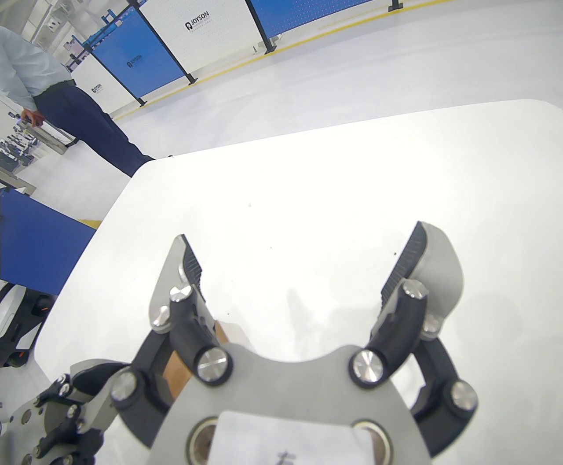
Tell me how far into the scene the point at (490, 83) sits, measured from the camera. 112 centimetres
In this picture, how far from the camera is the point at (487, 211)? 23 centimetres
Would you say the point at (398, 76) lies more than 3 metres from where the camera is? No
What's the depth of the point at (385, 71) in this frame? 153 centimetres
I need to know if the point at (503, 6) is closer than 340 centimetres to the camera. Yes
